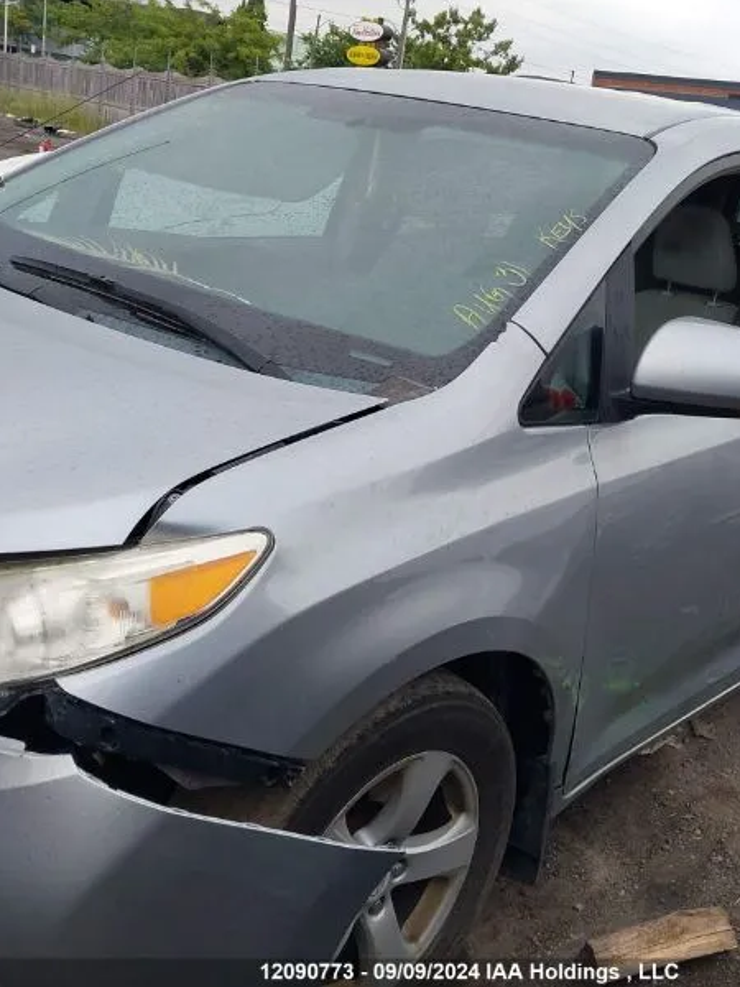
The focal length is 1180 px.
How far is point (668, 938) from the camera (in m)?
2.801
